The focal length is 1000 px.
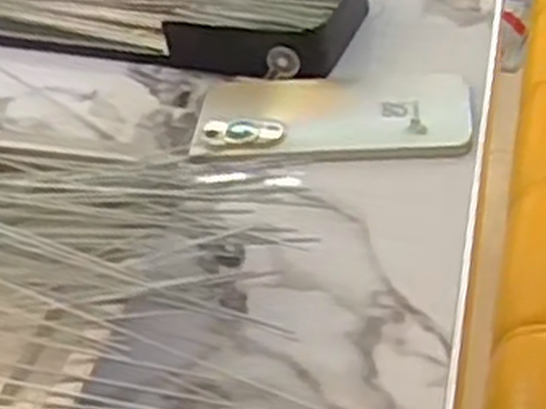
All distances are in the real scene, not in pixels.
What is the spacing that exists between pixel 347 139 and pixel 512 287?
1.331 feet

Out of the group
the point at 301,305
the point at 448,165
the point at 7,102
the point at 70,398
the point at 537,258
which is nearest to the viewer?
the point at 70,398

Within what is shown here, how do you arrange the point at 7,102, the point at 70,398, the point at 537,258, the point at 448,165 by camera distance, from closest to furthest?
the point at 70,398
the point at 448,165
the point at 7,102
the point at 537,258

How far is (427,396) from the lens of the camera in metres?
0.43

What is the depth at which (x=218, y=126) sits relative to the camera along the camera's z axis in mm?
577

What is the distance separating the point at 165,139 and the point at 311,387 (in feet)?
0.69

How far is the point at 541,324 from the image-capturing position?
88.1 centimetres

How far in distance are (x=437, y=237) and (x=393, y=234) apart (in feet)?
0.08

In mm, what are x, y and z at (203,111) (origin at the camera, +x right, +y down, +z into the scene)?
(-41, -55, 592)

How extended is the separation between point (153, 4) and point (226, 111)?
154mm

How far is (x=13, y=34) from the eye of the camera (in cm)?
70.7

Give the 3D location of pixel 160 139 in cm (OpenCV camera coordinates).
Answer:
(-6.6, -3.9, 59.5)

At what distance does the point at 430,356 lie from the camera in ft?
1.45

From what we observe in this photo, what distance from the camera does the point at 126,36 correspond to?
69.2 centimetres

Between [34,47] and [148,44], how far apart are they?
0.263 ft

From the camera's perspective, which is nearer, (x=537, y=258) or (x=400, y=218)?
(x=400, y=218)

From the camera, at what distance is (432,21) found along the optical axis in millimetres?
656

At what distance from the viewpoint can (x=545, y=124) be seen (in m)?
1.14

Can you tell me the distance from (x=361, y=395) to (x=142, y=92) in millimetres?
279

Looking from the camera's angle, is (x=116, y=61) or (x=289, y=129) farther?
(x=116, y=61)

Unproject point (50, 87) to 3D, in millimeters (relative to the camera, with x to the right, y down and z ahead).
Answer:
(-143, -76, 652)

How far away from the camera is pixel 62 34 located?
700 millimetres

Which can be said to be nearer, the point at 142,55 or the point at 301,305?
the point at 301,305
